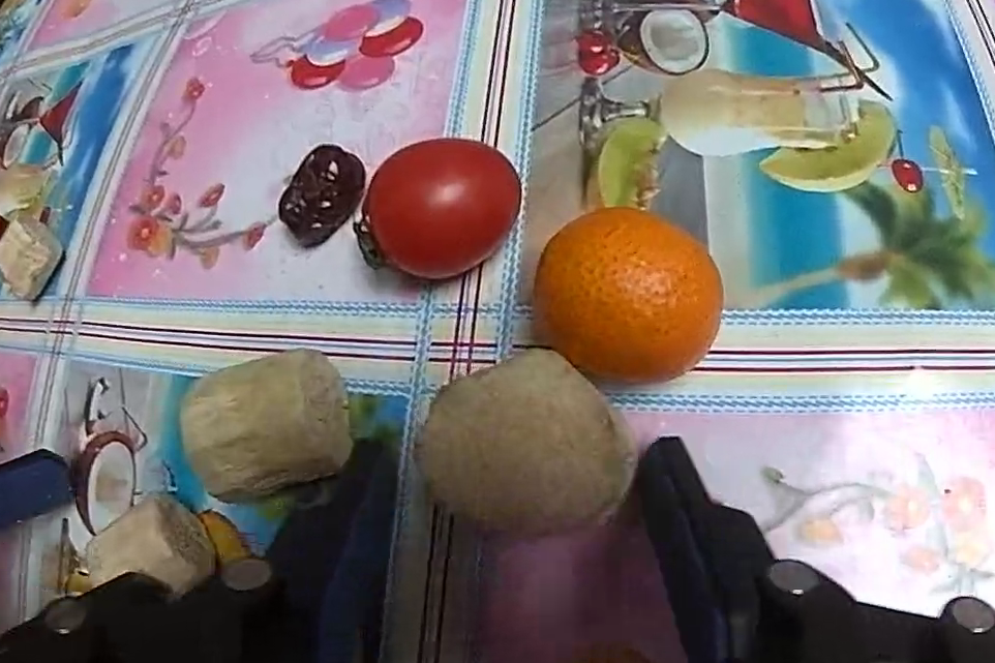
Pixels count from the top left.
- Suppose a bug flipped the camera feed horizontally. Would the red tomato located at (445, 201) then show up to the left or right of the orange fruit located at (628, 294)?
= right
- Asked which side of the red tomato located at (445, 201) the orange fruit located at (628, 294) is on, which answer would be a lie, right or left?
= left
